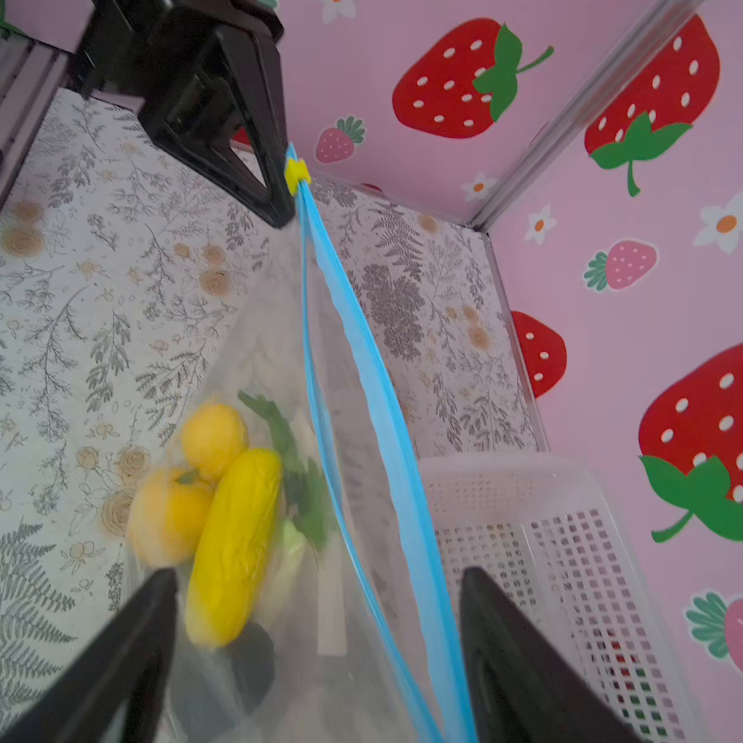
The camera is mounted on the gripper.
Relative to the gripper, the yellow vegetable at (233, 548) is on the left.
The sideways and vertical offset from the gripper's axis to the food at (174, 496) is 10.6cm left and 15.1cm down.
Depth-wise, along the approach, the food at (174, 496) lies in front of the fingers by 18.4cm.
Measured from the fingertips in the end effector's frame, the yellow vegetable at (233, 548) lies 5.4cm left, 15.2cm down and 13.9cm forward.
